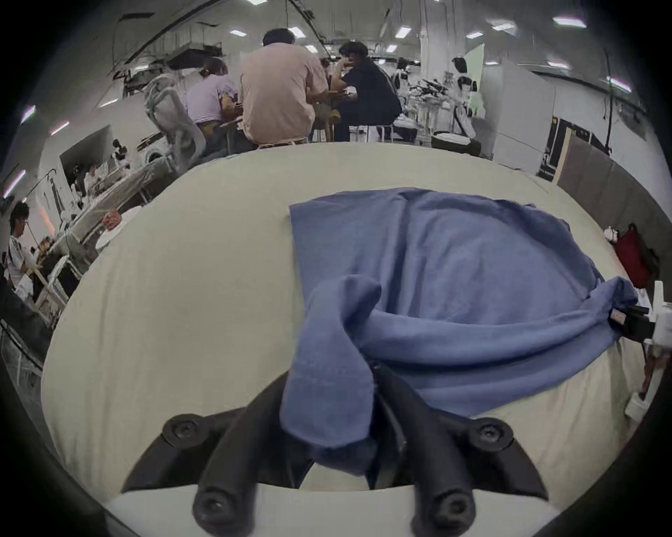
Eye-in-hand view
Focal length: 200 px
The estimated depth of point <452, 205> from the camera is 31 centimetres.
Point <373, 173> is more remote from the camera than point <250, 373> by 29 centimetres.
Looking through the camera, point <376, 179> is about 40 centimetres away.
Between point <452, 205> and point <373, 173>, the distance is 20 centimetres.
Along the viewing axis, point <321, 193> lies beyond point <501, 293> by 18 centimetres.
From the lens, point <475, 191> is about 38 centimetres away.
